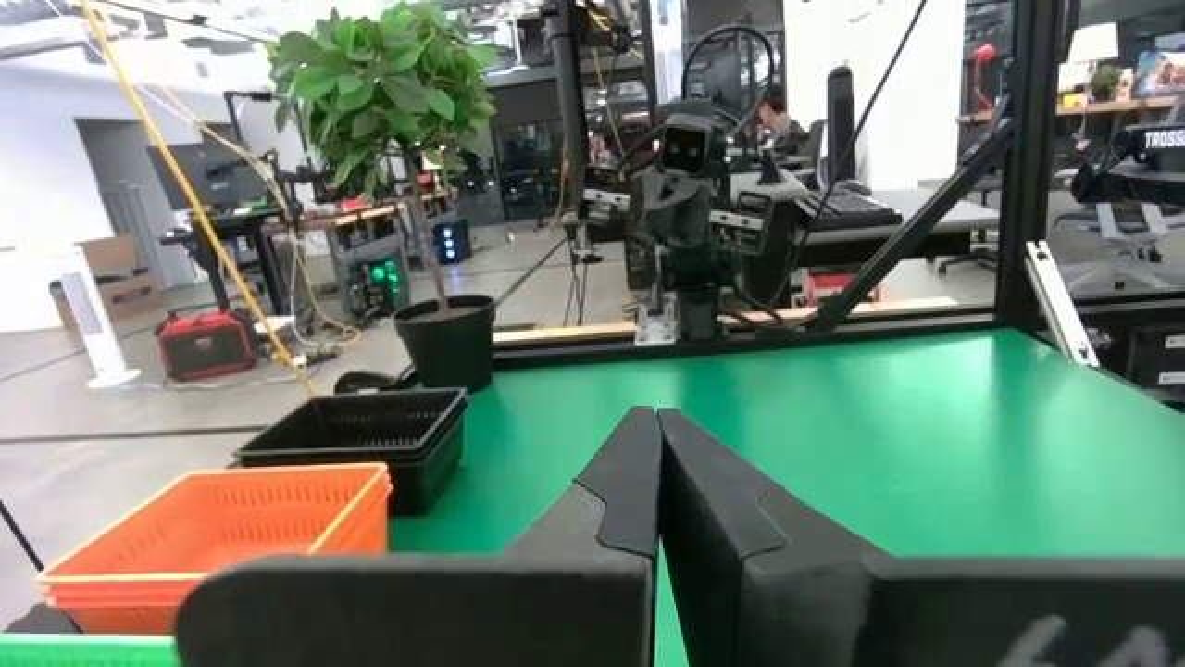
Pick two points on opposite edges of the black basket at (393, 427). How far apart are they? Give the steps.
Real size ≈ 17.2 cm
Edge pixels: (236, 452), (461, 452)
Apparent size = 461 - 236 = 225 px
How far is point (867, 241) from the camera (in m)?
1.034
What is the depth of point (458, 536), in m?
0.435
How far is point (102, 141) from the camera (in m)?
4.434
